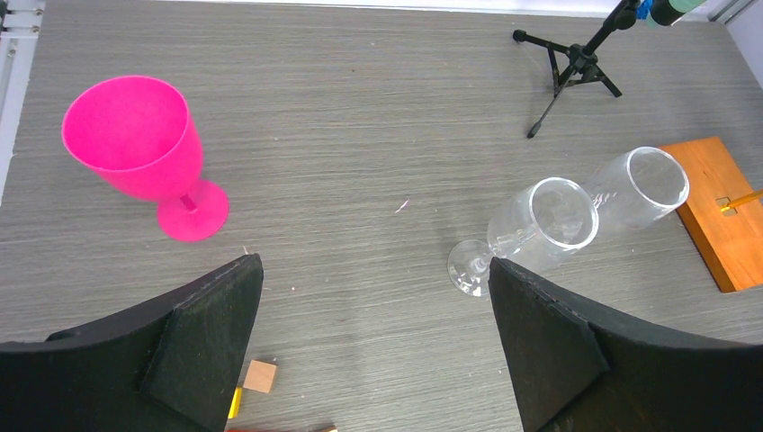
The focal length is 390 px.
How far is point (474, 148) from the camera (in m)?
0.521
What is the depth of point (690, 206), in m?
0.520
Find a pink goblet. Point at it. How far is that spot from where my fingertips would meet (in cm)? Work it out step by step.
Where the fingertips would meet: at (372, 264), depth ~ 14.9 cm
Pink goblet: at (128, 130), depth ~ 32.2 cm
Ahead = object depth - fingertip depth = 32.2 - 14.9 = 17.3 cm
Right of the fingertips ~ -20.8 cm
Down from the fingertips ~ -9.1 cm
Total distance = sqrt(ahead**2 + right**2 + down**2) = sqrt(17.3**2 + (-20.8)**2 + (-9.1)**2) = 28.5 cm
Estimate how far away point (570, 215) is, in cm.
31.2
